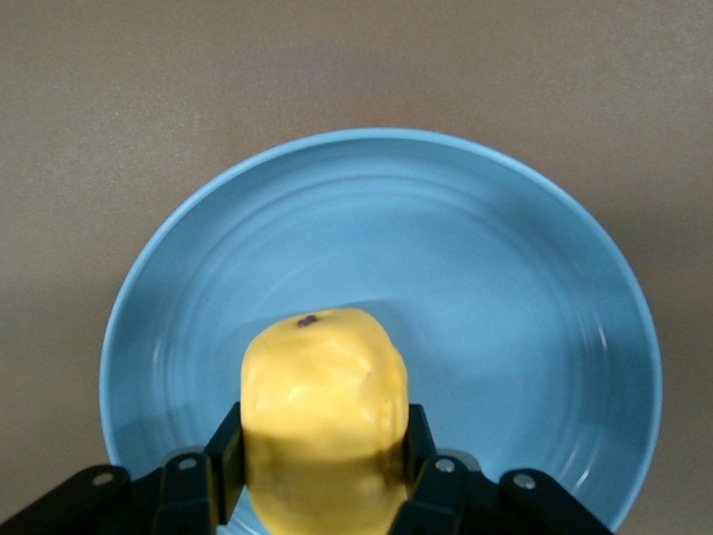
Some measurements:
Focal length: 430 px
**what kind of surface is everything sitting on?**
A plain brownish-tan surface with a slight sheen.

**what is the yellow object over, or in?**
the blue plate

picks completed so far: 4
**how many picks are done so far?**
4 picks

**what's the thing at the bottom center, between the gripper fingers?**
It's a yellow, lumpy, rounded object that looks like a toy potato or fruit.

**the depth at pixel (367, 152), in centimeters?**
14.3 cm

